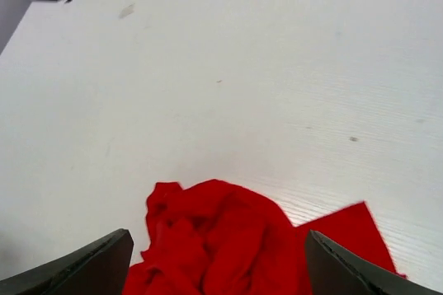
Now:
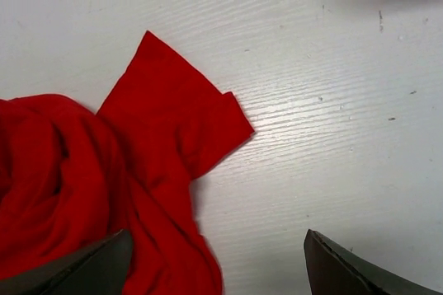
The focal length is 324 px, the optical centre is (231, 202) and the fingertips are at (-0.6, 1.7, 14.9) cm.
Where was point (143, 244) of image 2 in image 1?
out of view
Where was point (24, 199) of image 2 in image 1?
[233, 270]
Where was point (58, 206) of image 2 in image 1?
[254, 287]
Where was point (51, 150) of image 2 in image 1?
[259, 241]
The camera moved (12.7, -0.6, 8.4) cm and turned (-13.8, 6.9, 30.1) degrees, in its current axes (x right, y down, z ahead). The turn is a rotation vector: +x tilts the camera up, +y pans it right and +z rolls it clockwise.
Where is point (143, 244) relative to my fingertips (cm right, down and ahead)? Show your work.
Match in image 1: out of view, so can't triangulate
Estimated depth ≈ 24.9 cm
Right of the camera = (x − centre x) × depth / focal length = (143 − 231) × 24.9 / 324 = -6.8 cm
Down from the camera = (y − centre y) × depth / focal length = (244 − 202) × 24.9 / 324 = 3.2 cm
From the fingertips = (right, down, depth) − fingertips = (-6.8, 3.2, 24.9) − (-0.6, 1.7, 14.9) = (-6.2, 1.5, 10.0) cm
Between the fingers? no
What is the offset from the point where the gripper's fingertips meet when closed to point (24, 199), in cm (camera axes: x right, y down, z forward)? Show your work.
Match in image 1: (233, 270)
Lens distortion: small
Without the rotation = (233, 270) rotated by (13.8, -6.9, -30.1) degrees = (209, 194)
Disparity in x = 209 − 24 = 185 px
Pixels from centre = 209 − 231 = -22 px
Depth = (focal length × move right − pixels from centre × move ahead) / disparity = (324 × 12.7 − (-22) × 8.4) / 185 = (4114.8 − (-184.8)) / 185 = 4299.6 / 185 = 23.2 cm
Right of the camera ≈ -15.0 cm
Down from the camera ≈ -0.2 cm
From the fingertips = (right, down, depth) − fingertips = (-15.0, -0.2, 23.2) − (-0.6, 1.7, 14.9) = (-14.4, -1.9, 8.3) cm
Between the fingers? no
